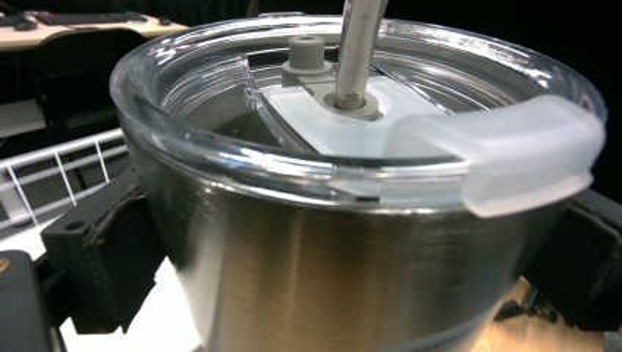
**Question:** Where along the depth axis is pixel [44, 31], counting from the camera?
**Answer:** 1.25 m.

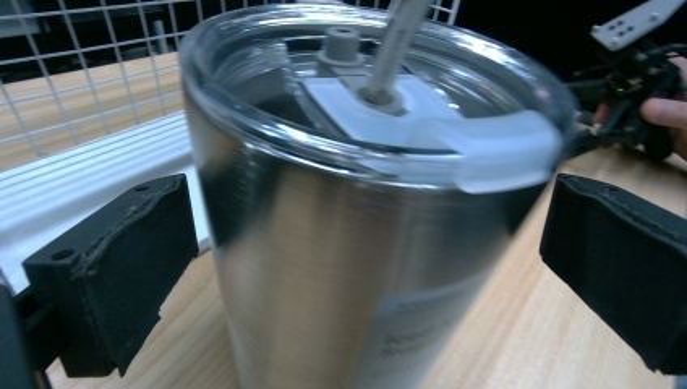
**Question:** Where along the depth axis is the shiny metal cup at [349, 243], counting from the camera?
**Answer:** 0.08 m.

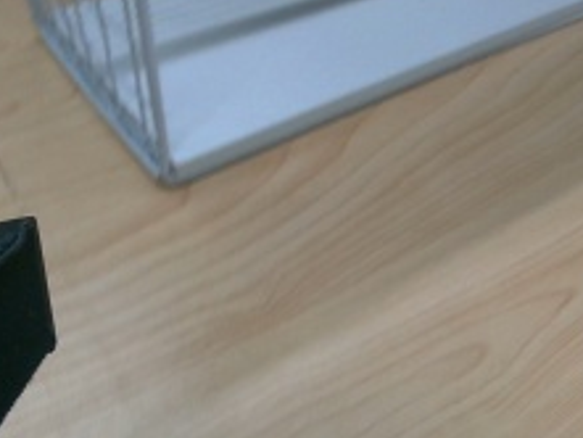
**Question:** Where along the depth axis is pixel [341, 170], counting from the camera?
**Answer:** 0.27 m.

